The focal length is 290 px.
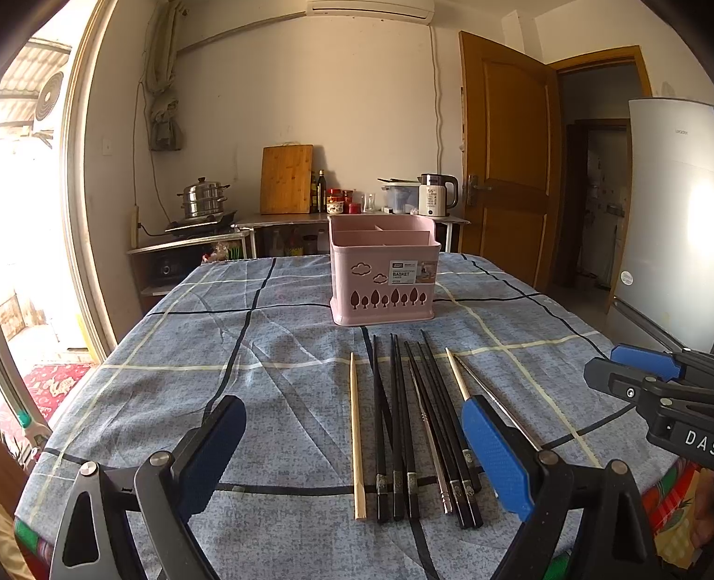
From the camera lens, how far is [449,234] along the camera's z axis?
145.3 cm

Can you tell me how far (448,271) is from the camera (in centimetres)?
62.3

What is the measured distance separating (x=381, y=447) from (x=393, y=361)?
11.6 centimetres

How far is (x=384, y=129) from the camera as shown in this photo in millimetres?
1637

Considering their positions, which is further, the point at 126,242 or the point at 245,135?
the point at 245,135

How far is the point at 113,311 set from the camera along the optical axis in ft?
3.530

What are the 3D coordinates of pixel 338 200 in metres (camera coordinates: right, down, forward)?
(-0.112, -0.545, 1.675)

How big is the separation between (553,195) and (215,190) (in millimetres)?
2100

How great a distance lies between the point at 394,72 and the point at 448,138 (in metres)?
0.587

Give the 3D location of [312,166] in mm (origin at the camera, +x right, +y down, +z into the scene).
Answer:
(-278, -783, 1671)

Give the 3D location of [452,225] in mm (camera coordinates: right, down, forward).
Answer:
(554, -386, 1588)

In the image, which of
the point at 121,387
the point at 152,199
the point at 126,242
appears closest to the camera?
the point at 121,387

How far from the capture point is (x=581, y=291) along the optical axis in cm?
264.6

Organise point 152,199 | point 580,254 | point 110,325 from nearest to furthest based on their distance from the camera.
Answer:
point 110,325 → point 152,199 → point 580,254

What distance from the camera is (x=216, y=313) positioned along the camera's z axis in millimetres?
419

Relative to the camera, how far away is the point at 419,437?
0.210m

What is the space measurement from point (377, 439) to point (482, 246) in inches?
64.01

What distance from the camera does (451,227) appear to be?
1438 mm

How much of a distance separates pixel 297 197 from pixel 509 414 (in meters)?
1.660

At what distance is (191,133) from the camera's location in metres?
1.455

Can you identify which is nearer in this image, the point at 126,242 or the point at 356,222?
the point at 356,222

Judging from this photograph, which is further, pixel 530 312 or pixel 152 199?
pixel 152 199

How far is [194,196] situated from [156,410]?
4.723 ft
